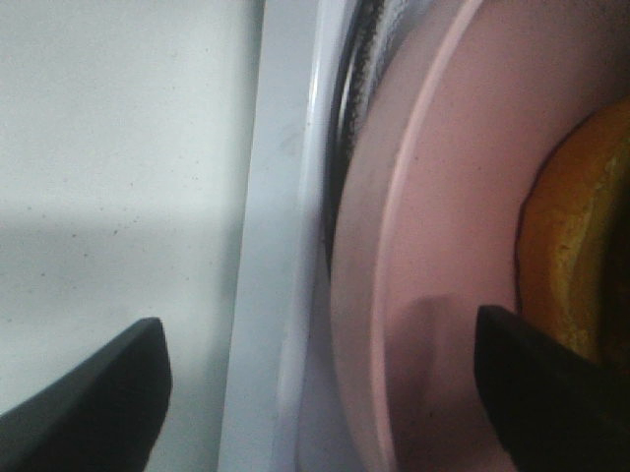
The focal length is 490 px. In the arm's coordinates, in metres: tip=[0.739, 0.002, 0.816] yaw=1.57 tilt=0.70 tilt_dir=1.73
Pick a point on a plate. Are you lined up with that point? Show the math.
Plate: at (443, 247)
Going straight down, the gripper lands at: (274, 320)
Gap right in the image ≈ 0.044 m
Gap up in the image ≈ 0.017 m
Image right, in the arm's axes = (cos(yaw), sin(yaw)) = (cos(1.57), sin(1.57)) = (0.001, 1.000)
Image up, in the arm's axes = (-sin(yaw), cos(yaw)) = (-1.000, 0.001)
Move = gap right × image right + gap up × image up = 0.044 × (0.001, 1.000) + 0.017 × (-1.000, 0.001) = (-0.017, 0.044) m
Goal = tip + move = (0.739, 0.002) + (-0.017, 0.044) = (0.722, 0.046) m
Length of the move = √((-0.017)² + 0.044²) = 0.047 m
Lined up (within 0.02 m)? 0.047 ≥ 0.02, so no
